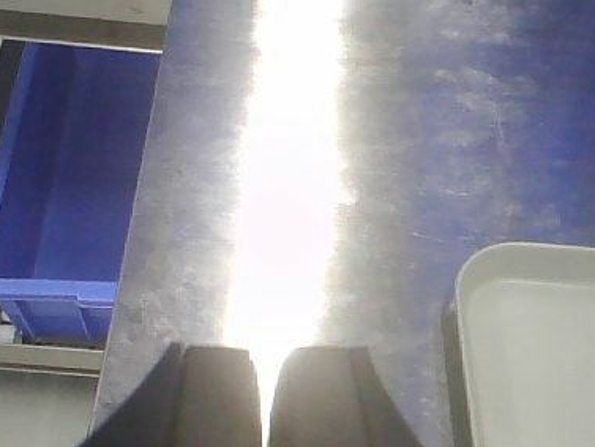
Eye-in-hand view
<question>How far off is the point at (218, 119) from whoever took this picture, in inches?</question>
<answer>Roughly 15.9 in from the viewpoint.</answer>
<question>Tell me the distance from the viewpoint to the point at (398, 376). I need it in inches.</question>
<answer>About 12.8 in.</answer>
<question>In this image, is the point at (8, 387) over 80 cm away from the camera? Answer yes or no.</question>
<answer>Yes.</answer>
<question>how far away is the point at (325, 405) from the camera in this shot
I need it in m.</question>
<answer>Estimated at 0.103 m.</answer>
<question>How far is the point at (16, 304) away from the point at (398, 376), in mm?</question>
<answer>approx 623 mm</answer>
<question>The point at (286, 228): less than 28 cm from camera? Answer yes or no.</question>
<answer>No.</answer>
